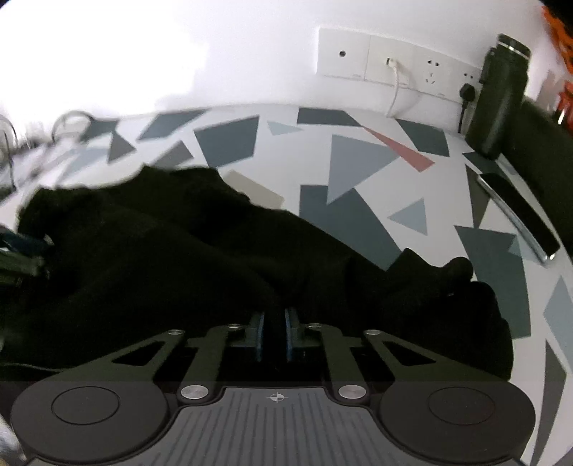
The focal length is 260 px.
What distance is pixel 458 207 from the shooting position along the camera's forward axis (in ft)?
0.891

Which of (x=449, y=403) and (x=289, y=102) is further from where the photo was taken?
(x=289, y=102)

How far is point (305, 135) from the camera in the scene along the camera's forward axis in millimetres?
362

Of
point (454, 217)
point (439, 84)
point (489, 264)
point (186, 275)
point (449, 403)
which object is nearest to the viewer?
point (449, 403)

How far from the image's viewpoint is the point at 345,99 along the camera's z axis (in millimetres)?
417

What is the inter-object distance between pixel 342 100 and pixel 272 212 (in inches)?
12.52

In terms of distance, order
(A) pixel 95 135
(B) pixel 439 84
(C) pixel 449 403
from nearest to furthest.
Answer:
1. (C) pixel 449 403
2. (B) pixel 439 84
3. (A) pixel 95 135

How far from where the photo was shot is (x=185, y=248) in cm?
16.9

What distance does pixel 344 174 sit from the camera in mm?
302

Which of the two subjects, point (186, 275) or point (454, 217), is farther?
point (454, 217)

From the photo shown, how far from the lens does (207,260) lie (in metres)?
0.167

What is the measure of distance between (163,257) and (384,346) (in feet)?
0.470

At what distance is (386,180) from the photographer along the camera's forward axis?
0.297 metres

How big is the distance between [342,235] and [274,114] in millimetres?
277

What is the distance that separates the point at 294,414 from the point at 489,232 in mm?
331

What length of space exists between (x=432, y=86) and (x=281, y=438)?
552 millimetres

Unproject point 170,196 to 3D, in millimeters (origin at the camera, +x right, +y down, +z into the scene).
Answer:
(-107, -55, 261)

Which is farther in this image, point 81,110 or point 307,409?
point 81,110

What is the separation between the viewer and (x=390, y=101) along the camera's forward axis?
406 millimetres

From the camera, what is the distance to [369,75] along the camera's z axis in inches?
14.71

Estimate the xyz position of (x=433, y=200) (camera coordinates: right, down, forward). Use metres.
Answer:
(0.194, -0.060, 0.278)

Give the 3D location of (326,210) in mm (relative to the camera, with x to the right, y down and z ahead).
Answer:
(53, -39, 263)

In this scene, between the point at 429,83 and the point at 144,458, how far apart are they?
1.859ft
